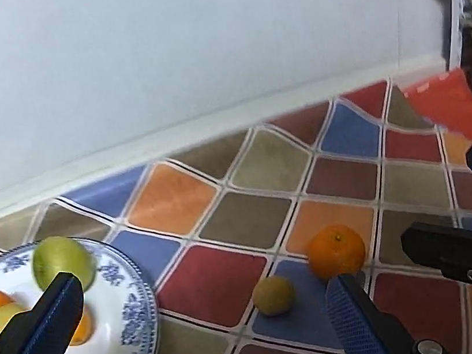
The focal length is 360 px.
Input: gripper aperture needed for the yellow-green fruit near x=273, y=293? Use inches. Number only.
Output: 1.1
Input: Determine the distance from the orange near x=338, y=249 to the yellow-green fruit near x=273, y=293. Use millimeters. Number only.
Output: 53
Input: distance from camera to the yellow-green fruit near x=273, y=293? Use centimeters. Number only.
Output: 21.6
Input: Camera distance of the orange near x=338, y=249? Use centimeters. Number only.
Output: 22.3
